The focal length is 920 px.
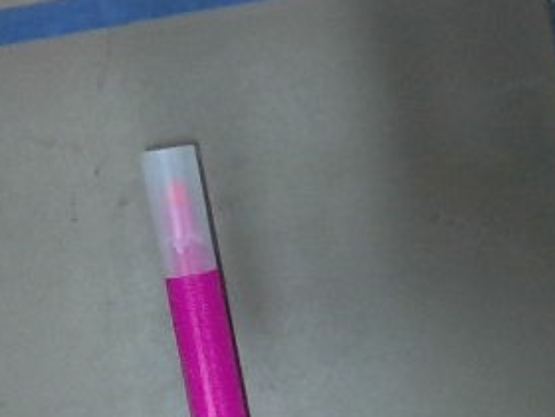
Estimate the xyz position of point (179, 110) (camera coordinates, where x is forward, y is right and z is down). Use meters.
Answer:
(0.265, -0.028, -0.027)

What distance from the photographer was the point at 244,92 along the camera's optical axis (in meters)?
0.26

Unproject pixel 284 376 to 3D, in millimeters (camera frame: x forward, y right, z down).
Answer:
(269, 2, 50)

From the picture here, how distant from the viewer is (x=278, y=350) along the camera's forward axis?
10.58 inches

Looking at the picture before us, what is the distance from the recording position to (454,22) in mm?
258

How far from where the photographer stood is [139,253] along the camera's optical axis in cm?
26.9

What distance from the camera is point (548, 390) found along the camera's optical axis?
0.26m

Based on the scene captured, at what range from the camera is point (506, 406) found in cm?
26.5

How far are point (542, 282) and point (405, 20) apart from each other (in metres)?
0.08

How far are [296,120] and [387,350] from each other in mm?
72

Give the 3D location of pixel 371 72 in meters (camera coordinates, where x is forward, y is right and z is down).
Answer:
(0.260, 0.026, -0.038)

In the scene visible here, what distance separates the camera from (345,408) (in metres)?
0.27

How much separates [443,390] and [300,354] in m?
0.04

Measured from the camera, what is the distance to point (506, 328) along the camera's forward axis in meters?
0.26

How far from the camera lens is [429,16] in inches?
10.16

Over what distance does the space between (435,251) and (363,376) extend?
4.2cm

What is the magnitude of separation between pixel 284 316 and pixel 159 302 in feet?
0.12

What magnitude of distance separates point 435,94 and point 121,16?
9.0cm
